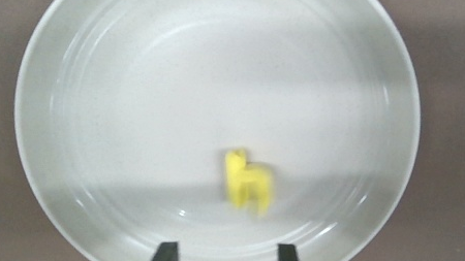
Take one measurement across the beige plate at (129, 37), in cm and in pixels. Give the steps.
Physical size ≈ 19.4 cm
Edge pixels: (26, 49), (408, 177)
Size in the image = √((408 - 26)² + (177 - 49)²) = 403 px
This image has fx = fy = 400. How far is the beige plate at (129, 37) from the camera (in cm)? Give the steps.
Distance from the camera = focal length × physical size / size in the image = 400 × 19.4 / 403 = 19.3 cm
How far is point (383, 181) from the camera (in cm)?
21.6
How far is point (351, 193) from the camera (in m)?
0.224
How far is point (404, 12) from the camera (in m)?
0.204
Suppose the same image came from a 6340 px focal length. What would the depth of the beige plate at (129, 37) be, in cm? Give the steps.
Distance from the camera = focal length × physical size / size in the image = 6340 × 19.4 / 403 = 305.2 cm
